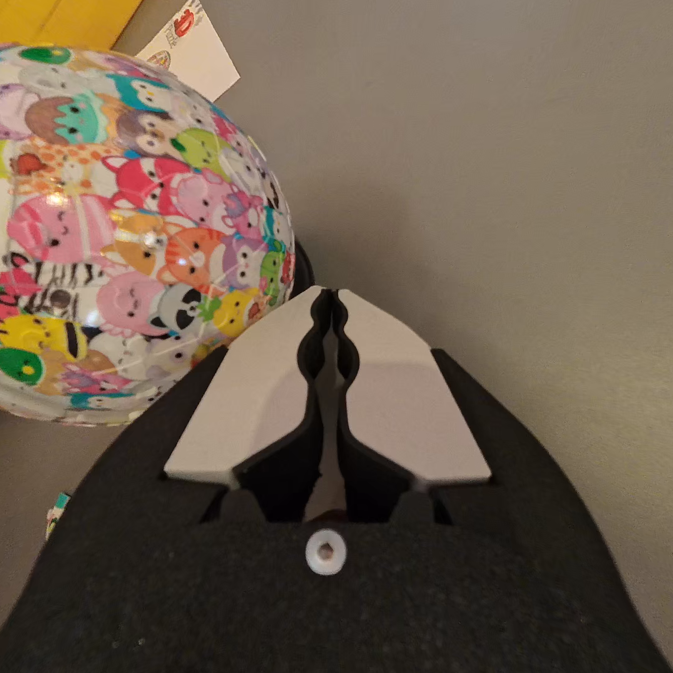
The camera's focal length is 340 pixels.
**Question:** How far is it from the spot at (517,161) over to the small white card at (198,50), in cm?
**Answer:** I get 28.5 centimeters.

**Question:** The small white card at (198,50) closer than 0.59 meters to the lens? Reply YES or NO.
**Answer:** YES

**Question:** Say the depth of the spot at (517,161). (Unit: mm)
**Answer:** 143 millimeters.

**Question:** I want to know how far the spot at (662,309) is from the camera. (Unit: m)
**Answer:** It's roughly 0.114 meters from the lens.

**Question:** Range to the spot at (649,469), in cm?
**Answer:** The depth is 10.8 centimeters.

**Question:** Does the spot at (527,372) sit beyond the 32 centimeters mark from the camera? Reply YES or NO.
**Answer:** NO

